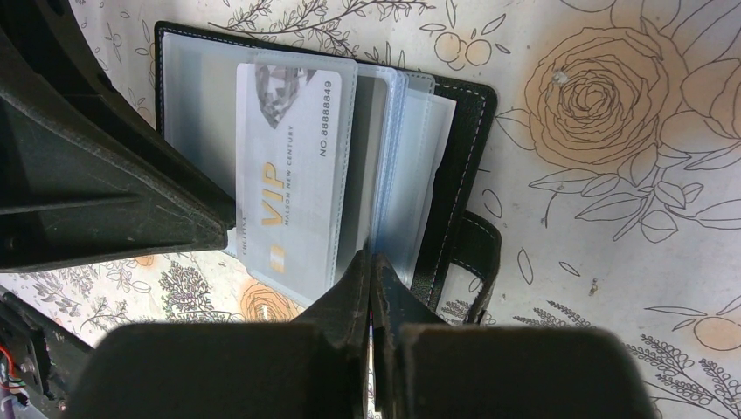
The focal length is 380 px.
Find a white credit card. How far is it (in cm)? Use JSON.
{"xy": [289, 96], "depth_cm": 13.4}
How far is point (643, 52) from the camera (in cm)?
10.3
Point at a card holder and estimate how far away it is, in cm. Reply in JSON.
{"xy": [474, 96], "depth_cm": 12.3}
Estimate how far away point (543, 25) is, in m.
0.112
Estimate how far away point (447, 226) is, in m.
0.136
